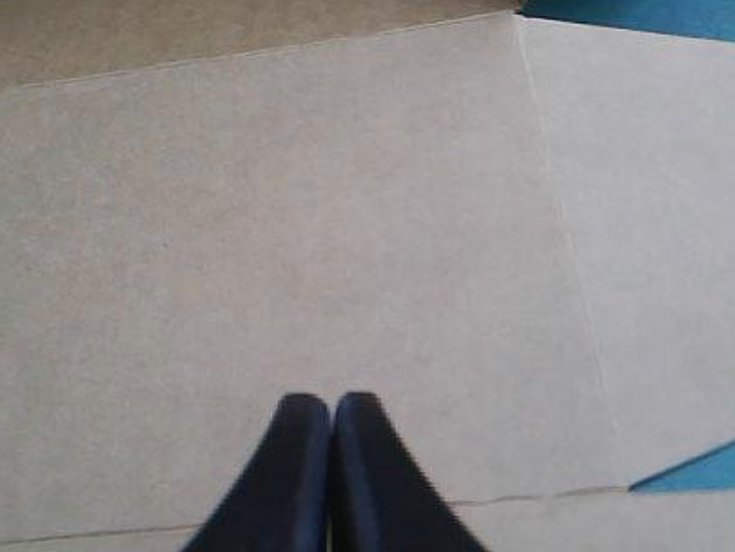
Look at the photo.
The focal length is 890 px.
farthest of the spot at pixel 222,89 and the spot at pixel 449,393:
The spot at pixel 222,89
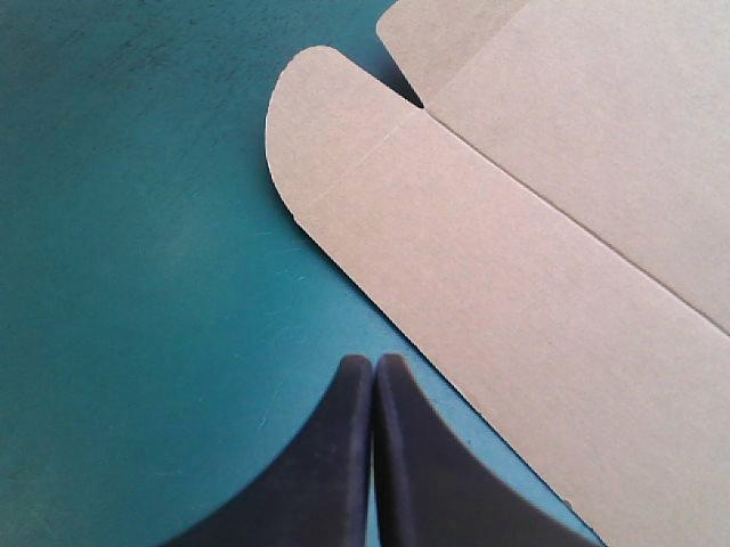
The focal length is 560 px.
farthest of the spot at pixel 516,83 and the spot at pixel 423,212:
The spot at pixel 516,83
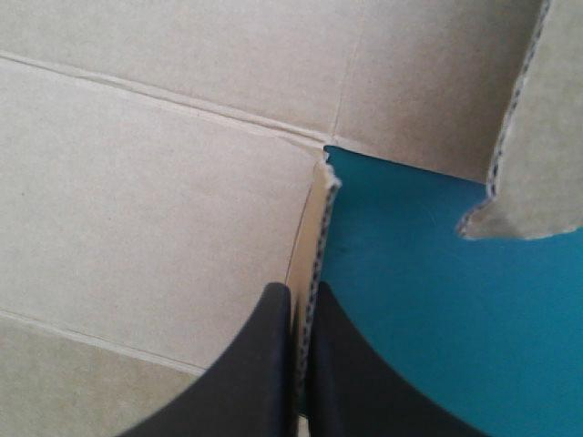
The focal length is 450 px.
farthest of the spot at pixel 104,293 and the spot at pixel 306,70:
The spot at pixel 104,293
